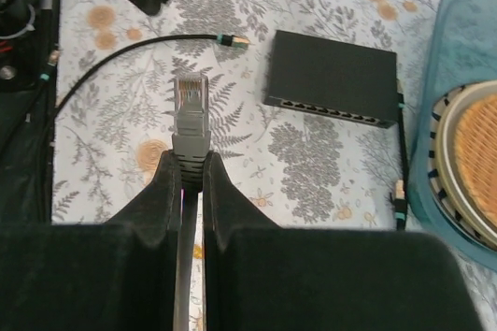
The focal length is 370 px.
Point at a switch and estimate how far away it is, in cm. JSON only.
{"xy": [331, 79], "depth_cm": 45.3}
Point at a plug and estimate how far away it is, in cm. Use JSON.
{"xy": [191, 105], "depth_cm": 13.3}
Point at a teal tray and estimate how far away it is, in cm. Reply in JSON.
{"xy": [460, 25], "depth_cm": 52.2}
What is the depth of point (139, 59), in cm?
48.2
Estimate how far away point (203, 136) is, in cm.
13.3
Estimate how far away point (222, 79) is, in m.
0.47
